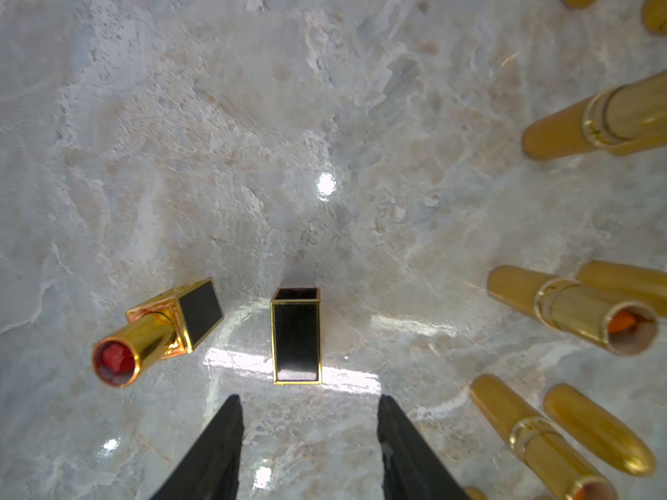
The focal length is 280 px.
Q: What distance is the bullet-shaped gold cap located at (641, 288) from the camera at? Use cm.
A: 12.6cm
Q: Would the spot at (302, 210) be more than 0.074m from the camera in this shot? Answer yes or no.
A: Yes
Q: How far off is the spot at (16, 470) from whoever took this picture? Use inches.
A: 5.9in
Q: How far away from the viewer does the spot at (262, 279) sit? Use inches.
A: 5.7in
